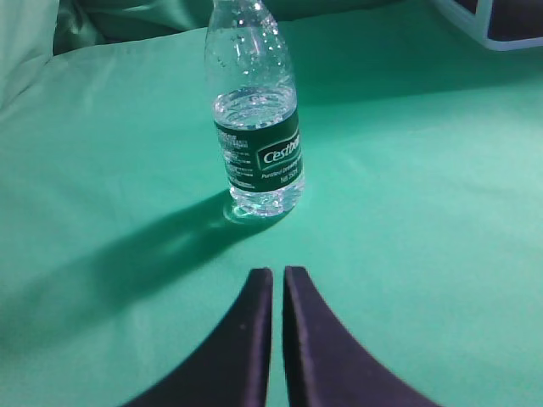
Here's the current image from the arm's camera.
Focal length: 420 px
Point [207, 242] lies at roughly 12.3 in from the camera.
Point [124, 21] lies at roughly 25.5 in from the camera.
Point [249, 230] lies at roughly 12.5 in from the camera.
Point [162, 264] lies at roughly 11.9 in from the camera.
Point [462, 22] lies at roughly 22.5 in from the camera.
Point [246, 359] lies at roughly 2.9 in from the camera.
